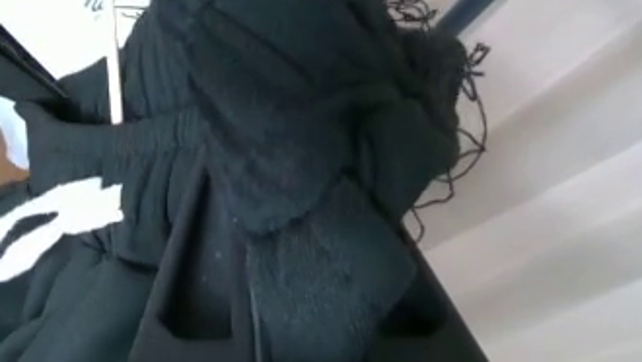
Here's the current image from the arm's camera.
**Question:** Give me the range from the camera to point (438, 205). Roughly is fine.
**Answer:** approximately 1.12 metres

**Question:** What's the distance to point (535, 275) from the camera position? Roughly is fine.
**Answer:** approximately 1.06 metres

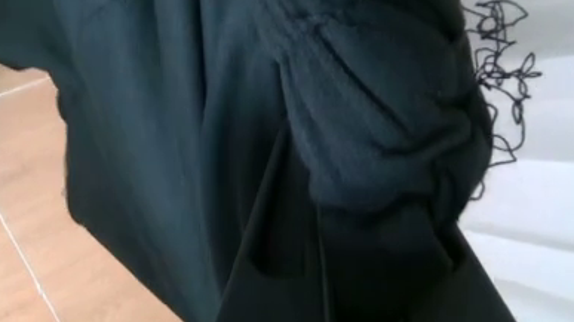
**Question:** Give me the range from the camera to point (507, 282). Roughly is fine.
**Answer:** approximately 1.06 metres

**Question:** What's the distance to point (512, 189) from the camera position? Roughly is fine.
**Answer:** approximately 0.94 metres

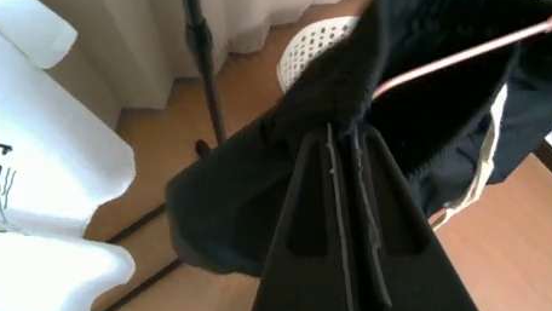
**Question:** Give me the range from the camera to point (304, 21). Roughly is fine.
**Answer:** approximately 1.53 metres

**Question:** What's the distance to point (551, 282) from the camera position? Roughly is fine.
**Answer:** approximately 1.18 metres

